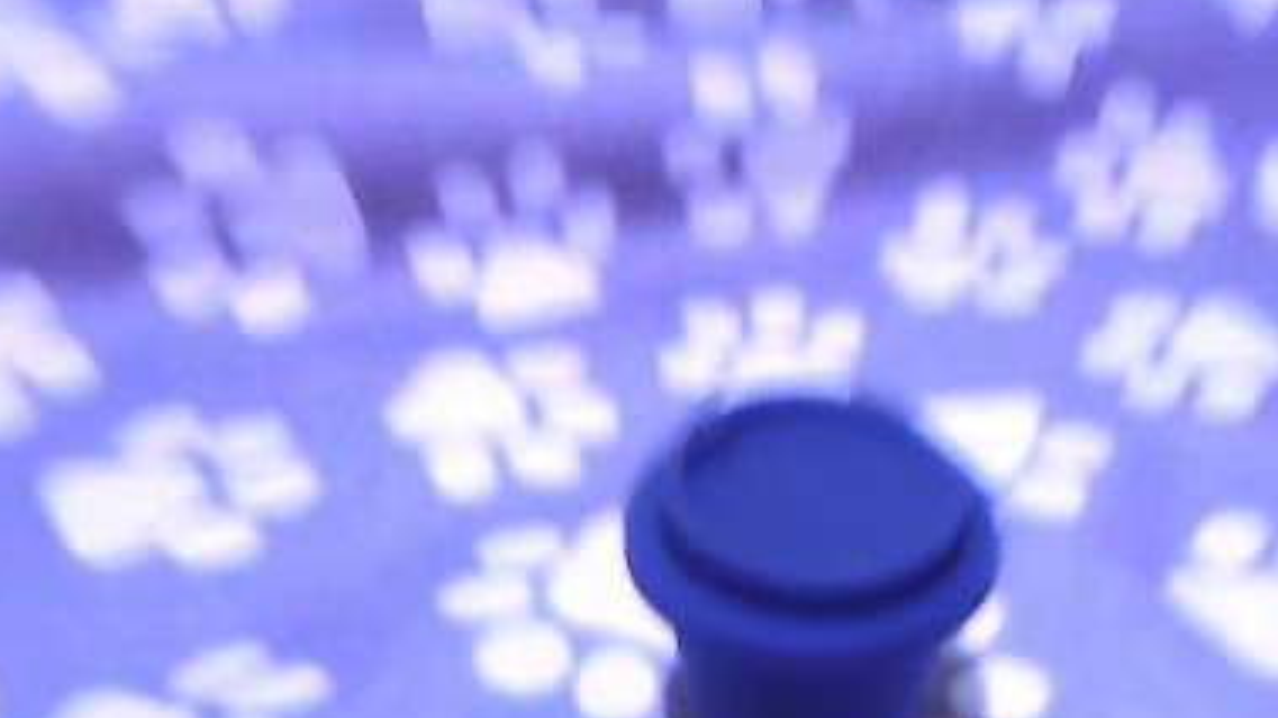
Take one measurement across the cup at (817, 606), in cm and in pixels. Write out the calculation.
Actual size ~ 3.2 cm
Edges: (678, 656), (995, 543)
Apparent size = sqrt((995 - 678)**2 + (656 - 543)**2) = 337 px
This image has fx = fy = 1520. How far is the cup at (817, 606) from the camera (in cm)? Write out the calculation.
Distance = focal length * actual size / apparent size = 1520 * 3.2 / 337 = 14.4 cm
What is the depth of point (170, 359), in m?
0.221
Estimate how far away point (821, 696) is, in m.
0.140
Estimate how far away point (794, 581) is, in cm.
13.4
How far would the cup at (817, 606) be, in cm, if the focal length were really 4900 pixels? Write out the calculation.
Distance = focal length * actual size / apparent size = 4900 * 3.2 / 337 = 46.5 cm
